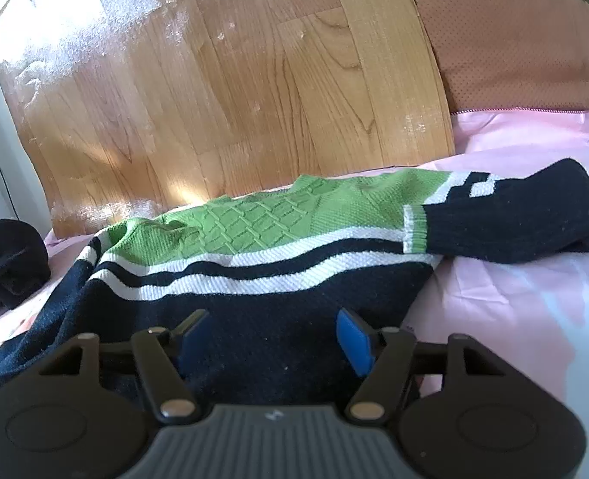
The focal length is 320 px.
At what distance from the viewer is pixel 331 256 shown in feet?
0.728

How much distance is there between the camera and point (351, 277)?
19.8 cm

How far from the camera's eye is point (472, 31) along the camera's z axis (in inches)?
10.38

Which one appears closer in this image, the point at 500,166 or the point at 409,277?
the point at 409,277

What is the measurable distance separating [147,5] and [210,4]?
0.343 ft

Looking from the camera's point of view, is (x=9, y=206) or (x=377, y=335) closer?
(x=377, y=335)

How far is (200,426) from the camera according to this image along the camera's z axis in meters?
0.050

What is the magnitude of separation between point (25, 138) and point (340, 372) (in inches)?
29.88

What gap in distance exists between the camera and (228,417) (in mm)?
53

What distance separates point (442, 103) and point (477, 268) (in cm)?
22.4

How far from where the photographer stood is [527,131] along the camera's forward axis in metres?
0.297

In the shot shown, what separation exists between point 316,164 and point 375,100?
11.7 centimetres

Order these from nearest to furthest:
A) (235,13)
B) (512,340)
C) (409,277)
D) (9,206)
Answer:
(512,340) → (409,277) → (235,13) → (9,206)

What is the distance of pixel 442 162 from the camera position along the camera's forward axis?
1.095ft

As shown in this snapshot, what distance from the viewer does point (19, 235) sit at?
0.425 metres

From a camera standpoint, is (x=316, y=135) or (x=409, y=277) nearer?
(x=409, y=277)

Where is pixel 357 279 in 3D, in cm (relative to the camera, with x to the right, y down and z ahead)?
(4.0, 2.5, 19.5)

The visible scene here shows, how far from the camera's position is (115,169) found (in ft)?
1.650

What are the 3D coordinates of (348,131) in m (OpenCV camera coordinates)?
(0.068, -0.134, 0.378)

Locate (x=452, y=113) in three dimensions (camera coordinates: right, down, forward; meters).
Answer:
(0.189, -0.149, 0.324)

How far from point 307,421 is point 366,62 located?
1.220 ft

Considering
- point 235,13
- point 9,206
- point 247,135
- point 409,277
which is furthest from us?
point 9,206

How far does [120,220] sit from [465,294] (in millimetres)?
591
